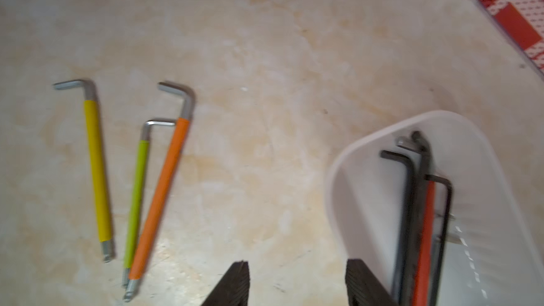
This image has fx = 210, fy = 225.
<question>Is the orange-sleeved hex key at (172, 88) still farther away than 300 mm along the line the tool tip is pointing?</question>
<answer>No.</answer>
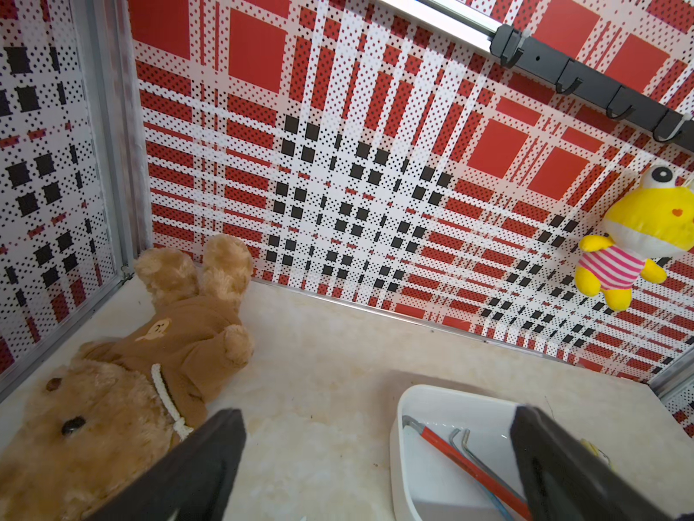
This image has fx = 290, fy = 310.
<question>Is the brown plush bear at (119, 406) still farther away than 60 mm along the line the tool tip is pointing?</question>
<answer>Yes.</answer>
